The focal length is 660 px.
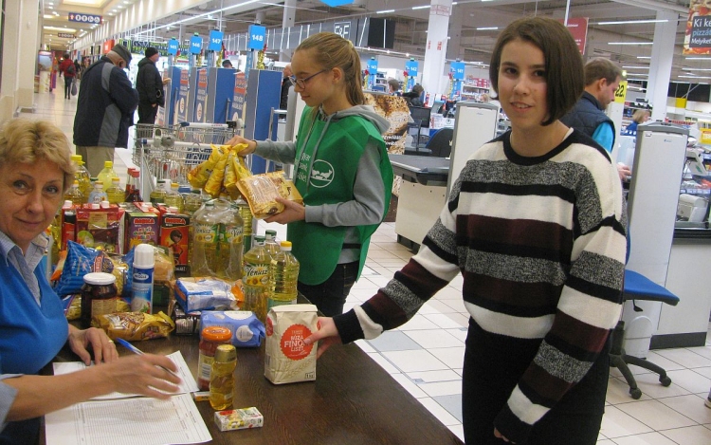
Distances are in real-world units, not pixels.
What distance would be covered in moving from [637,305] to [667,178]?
3.06ft

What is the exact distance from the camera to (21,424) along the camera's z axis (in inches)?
61.5

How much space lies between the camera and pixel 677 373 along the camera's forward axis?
4.50m

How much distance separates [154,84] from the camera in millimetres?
10820

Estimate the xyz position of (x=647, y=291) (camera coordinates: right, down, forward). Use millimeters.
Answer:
(1773, 419, 4004)

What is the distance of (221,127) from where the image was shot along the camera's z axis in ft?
14.7

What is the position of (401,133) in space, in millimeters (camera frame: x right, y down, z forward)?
(616, -1193, 8844)

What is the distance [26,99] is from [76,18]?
17.7 metres

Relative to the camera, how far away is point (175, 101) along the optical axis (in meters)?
13.2

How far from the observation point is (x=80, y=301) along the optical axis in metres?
2.00

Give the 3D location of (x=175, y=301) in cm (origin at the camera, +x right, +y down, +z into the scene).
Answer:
(-55, 24, 202)

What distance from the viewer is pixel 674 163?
432 centimetres

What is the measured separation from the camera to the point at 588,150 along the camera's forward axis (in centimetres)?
134

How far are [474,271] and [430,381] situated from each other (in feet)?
8.36

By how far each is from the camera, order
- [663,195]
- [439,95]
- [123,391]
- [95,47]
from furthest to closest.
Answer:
[95,47], [439,95], [663,195], [123,391]

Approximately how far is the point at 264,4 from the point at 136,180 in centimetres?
1837

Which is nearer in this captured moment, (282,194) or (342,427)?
(342,427)

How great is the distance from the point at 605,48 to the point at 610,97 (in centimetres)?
2426

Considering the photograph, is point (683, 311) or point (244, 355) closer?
point (244, 355)

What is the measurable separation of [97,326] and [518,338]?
1157mm

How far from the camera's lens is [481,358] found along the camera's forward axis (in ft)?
4.97

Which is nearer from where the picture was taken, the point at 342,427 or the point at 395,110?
the point at 342,427

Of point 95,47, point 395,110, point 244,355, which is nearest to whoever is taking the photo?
point 244,355
